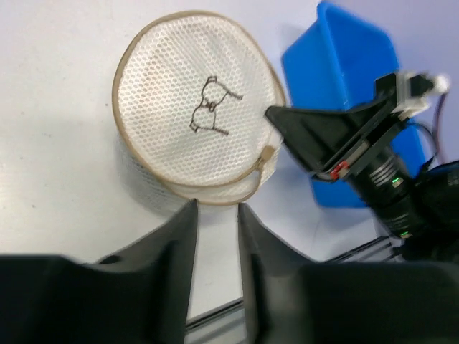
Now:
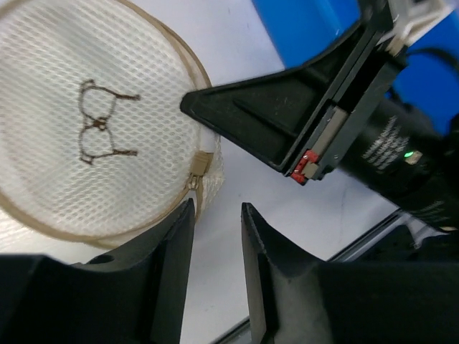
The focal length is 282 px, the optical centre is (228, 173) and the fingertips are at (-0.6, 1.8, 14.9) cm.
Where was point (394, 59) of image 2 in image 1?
[401, 123]
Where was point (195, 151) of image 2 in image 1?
[266, 144]
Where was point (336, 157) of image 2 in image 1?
[358, 169]
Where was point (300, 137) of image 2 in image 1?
[339, 152]
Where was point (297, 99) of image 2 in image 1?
[338, 130]
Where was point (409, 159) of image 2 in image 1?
[394, 184]
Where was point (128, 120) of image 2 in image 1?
[230, 110]
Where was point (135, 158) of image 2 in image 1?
[226, 137]
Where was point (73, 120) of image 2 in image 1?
[194, 98]
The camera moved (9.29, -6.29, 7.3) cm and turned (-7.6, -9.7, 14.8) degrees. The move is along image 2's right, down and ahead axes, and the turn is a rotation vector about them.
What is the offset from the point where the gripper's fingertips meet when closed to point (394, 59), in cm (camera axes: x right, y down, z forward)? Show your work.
Match in image 1: (401, 123)
Lens distortion: small
With the camera's turn undone = (401, 123) rotated by (7.6, 9.7, -14.8) degrees = (457, 16)
Disparity in x = 457 - 394 = 63 px
Pixels from centre = 457 - 228 = 229 px
Depth = (focal length * move right - pixels from centre * move ahead) / disparity = (282 * 9.29 - 229 * 7.3) / 63 = (2619.78 - 1671.7) / 63 = 948.08 / 63 = 15.0 cm
Right of the camera ≈ 9.0 cm
Down from the camera ≈ -6.2 cm
Offset = (right, down, depth) - fingertips = (9.0, -6.2, 15.0) - (-0.6, 1.8, 14.9) = (9.6, -8.0, 0.1) cm
Would closing now pinch that exact spot? no
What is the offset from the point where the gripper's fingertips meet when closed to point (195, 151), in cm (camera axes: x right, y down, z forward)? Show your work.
Match in image 1: (266, 144)
Lens distortion: small
With the camera's turn undone = (266, 144) rotated by (7.6, 9.7, -14.8) degrees = (303, 88)
Disparity in x = 303 - 195 = 108 px
Pixels from centre = 303 - 228 = 75 px
Depth = (focal length * move right - pixels from centre * move ahead) / disparity = (282 * 9.29 - 75 * 7.3) / 108 = (2619.78 - 547.5) / 108 = 2072.28 / 108 = 19.2 cm
Right of the camera = (x - centre x) * depth / focal length = (195 - 228) * 19.2 / 282 = -2.2 cm
Down from the camera = (y - centre y) * depth / focal length = (151 - 173) * 19.2 / 282 = -1.5 cm
Offset = (right, down, depth) - fingertips = (-2.2, -1.5, 19.2) - (-0.6, 1.8, 14.9) = (-1.6, -3.3, 4.3) cm
Would closing now pinch that exact spot? no
